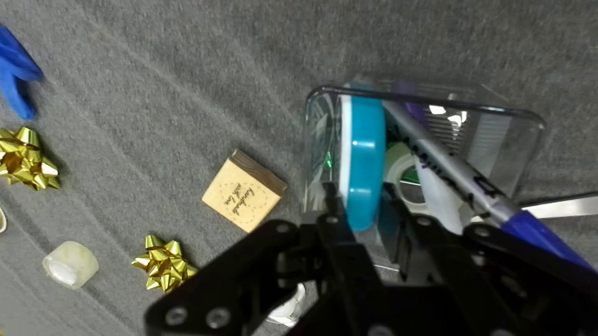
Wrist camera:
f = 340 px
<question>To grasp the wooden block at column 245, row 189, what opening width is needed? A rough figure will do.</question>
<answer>2 in</answer>
